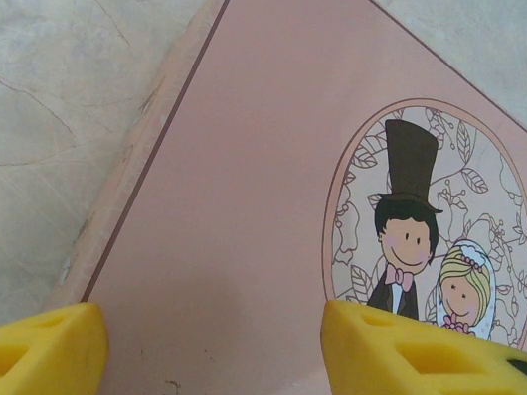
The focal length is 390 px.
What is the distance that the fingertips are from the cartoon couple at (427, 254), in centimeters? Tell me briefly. About 9.4 cm straight-line.
